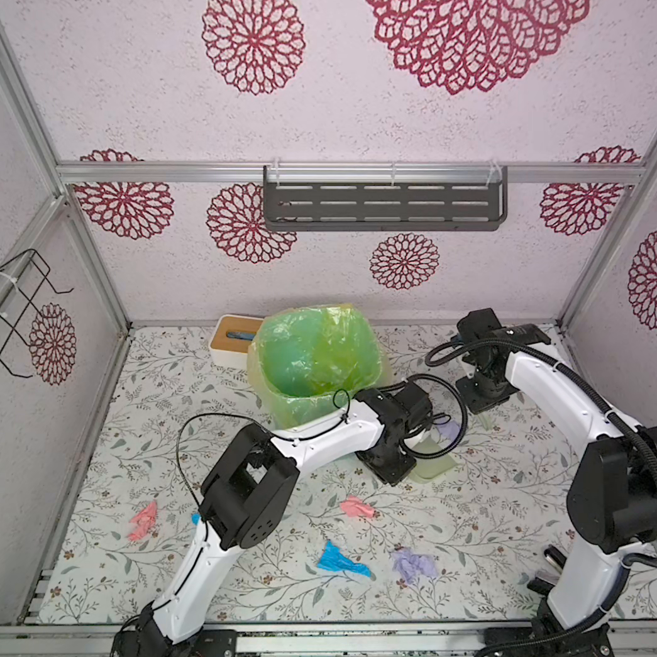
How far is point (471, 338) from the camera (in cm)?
76.3
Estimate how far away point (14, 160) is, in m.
0.845
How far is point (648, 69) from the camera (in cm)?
82.1
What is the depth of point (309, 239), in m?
1.098
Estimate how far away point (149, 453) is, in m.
0.997
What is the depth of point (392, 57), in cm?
80.0
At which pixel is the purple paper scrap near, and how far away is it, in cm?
(410, 564), 83.7 cm
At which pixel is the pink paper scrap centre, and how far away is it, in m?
(353, 506), 0.906 m
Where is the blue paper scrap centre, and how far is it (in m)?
(331, 557), 0.861 m
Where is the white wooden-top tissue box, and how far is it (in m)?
(231, 337), 1.140 m
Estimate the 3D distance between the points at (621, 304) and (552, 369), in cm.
63.2
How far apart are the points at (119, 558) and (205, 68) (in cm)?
88.6
